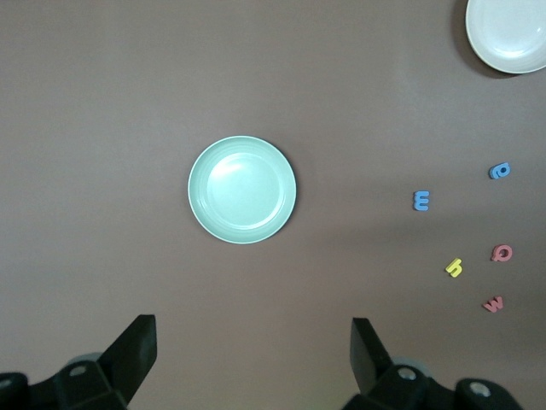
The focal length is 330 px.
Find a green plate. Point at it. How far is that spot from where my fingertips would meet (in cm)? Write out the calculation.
Where the fingertips would meet: pixel (254, 333), depth ≈ 16.4 cm
Green plate: pixel (241, 190), depth ≈ 62.6 cm
Forward = object depth − fingertip depth = 62.6 − 16.4 = 46.2 cm
Right of the fingertips ≈ -5.4 cm
Down from the fingertips ≈ -9.6 cm
Distance = √(forward² + right² + down²) = √(46.2² + (-5.4)² + (-9.6)²) = 47.5 cm
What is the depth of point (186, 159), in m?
0.627
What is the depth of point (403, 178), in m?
0.629
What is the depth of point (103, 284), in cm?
66.1
